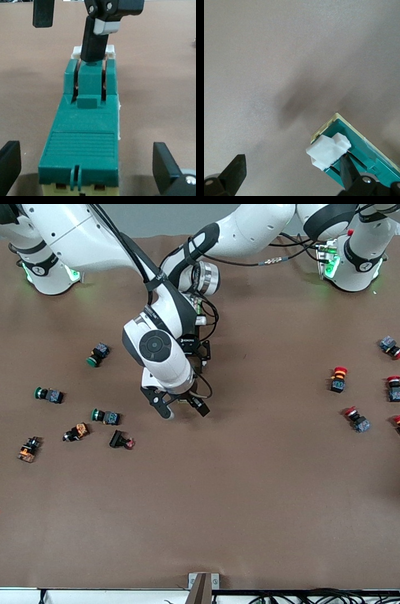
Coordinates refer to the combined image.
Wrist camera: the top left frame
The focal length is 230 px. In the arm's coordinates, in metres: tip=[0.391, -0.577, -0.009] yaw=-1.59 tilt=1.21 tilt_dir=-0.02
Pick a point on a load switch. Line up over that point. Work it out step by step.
Load switch: pixel (81, 143)
Spot straight below the gripper: (86, 155)
Offset right in the image ≈ -0.001 m
Offset up in the image ≈ -0.020 m (measured in the arm's xy plane; from this camera angle, the point appears above the landing spot)
Image right, in the arm's axes = (cos(yaw), sin(yaw)) = (cos(-1.59), sin(-1.59)) = (-0.019, -1.000)
Image up, in the arm's axes = (-sin(yaw), cos(yaw)) = (1.000, -0.019)
Move = offset right * image right + offset up * image up = -0.001 * (-0.019, -1.000) + (-0.020) * (1.000, -0.019) = (-0.020, 0.001) m
Goal = tip + move = (0.391, -0.577) + (-0.020, 0.001) = (0.371, -0.576) m
Length of the move = sqrt((-0.020)^2 + 0.001^2) = 0.02002 m
Lined up already (within 0.02 m)? 0.02002 >= 0.02, so no
